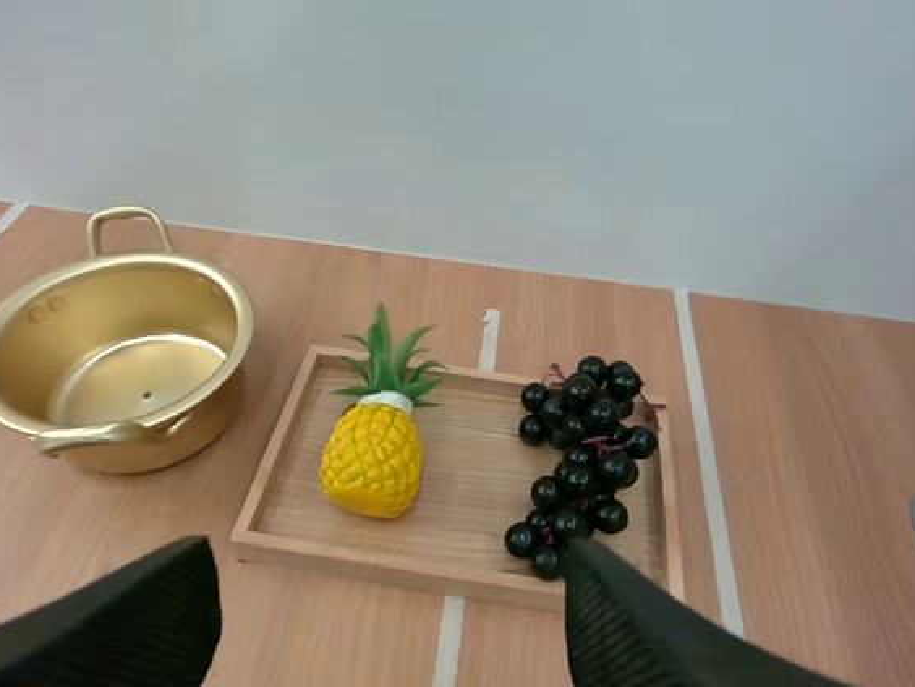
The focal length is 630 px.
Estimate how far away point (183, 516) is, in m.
0.391
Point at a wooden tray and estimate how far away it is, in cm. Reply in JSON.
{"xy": [442, 550], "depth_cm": 37.9}
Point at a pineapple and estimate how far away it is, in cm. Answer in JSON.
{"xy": [373, 452], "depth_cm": 35.2}
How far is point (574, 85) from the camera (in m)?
0.437
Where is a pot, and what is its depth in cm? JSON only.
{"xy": [110, 360], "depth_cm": 45.2}
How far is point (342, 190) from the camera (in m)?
0.527
